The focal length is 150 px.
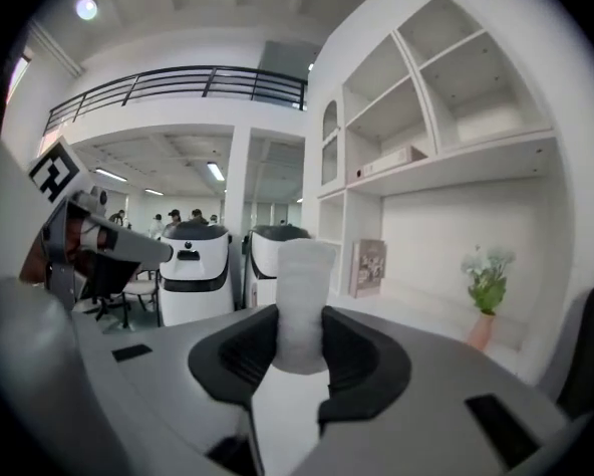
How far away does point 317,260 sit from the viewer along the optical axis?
0.10 metres

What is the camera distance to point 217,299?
3.587 feet

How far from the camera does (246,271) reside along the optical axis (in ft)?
4.69

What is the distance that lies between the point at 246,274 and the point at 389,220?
1.30 metres

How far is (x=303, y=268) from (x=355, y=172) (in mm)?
624

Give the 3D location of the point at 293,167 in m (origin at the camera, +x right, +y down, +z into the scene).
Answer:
(-0.095, -1.729, 3.496)

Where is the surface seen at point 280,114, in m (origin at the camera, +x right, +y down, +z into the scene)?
(-0.250, -1.744, 1.794)

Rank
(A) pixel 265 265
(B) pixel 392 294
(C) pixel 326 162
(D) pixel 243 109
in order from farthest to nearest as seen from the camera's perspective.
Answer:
(D) pixel 243 109 → (A) pixel 265 265 → (C) pixel 326 162 → (B) pixel 392 294

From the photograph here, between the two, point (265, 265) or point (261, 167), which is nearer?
point (265, 265)

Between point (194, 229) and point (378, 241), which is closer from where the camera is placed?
point (378, 241)

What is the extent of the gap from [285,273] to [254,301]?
3.026 feet

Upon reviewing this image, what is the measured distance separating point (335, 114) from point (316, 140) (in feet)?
3.10

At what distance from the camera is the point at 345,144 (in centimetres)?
63.7

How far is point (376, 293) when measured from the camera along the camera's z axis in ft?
2.31

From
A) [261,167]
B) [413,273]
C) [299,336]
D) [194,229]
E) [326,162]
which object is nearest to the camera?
[299,336]

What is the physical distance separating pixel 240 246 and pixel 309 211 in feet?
3.09

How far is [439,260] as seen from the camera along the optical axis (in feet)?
1.48

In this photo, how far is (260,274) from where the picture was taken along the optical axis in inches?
47.83

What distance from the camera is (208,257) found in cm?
104.6

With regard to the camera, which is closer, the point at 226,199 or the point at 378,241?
the point at 378,241

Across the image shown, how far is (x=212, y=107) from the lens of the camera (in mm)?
1514

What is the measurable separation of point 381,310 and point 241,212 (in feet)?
5.69

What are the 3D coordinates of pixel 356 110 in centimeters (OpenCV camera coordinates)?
(32.1, -69.5, 64.4)
